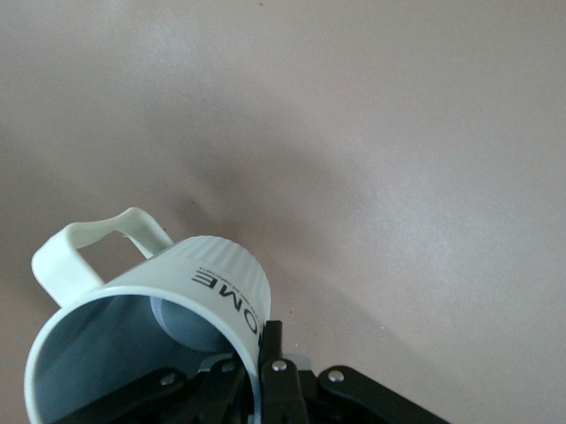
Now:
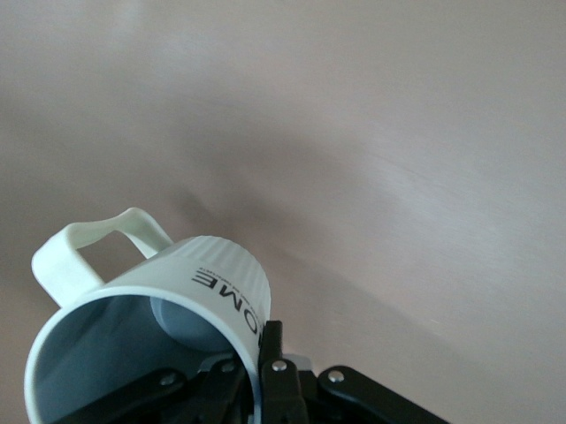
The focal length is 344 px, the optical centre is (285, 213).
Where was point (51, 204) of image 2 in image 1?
[19, 179]
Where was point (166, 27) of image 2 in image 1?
[150, 18]
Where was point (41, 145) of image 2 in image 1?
[14, 119]
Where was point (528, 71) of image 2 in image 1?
[484, 94]
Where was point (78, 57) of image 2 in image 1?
[60, 37]
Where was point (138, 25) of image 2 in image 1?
[123, 12]
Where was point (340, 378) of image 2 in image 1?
on the gripper
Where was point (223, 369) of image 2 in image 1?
on the gripper
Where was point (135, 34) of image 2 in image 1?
[119, 21]
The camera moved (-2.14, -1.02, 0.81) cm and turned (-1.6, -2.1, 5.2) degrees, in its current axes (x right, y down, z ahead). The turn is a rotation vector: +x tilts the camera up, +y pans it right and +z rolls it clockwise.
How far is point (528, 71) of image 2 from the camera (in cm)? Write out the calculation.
In image 1: (484, 94)
Lens distortion: small
Without the rotation = (484, 94) rotated by (1.6, 2.1, -5.2) degrees = (491, 62)
Shift in x = 491 - 528 = -37 px
Pixels from centre = 491 - 285 = 206 px
Depth = (focal length × move right - pixels from centre × move ahead) / shift = (344 × (-2.14) - 206 × 0.81) / (-37) = (-736.16 - 166.86) / (-37) = -903.02 / (-37) = 24.4 cm
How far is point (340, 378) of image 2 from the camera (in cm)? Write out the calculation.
In image 1: it moves with the camera, so can't triangulate
Depth by eye ≈ 10.7 cm
